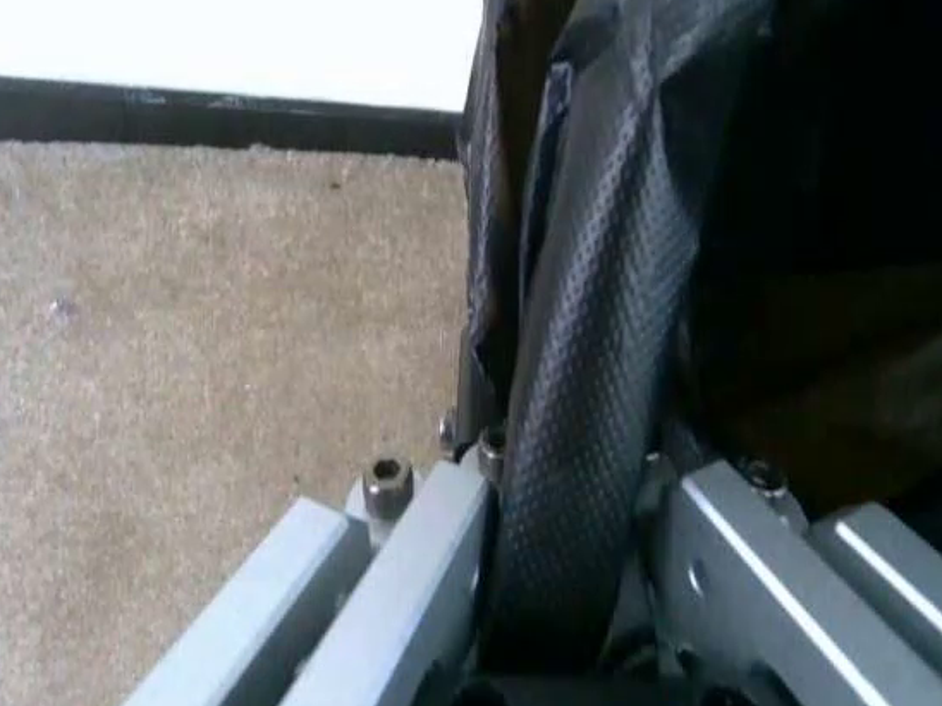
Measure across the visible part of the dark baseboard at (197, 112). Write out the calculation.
Physical span ~ 4.4 cm
Opposite edges: (195, 144), (199, 93)
Apparent span = sqrt((199 - 195)**2 + (144 - 93)**2) = 51 px
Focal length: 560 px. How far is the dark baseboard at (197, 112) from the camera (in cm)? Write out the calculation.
Depth = focal length * physical span / apparent span = 560 * 4.4 / 51 = 48.3 cm
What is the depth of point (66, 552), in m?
0.406
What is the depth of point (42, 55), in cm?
44.1
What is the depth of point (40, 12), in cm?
41.3
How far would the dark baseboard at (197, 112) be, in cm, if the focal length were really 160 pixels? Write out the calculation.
Depth = focal length * physical span / apparent span = 160 * 4.4 / 51 = 13.8 cm
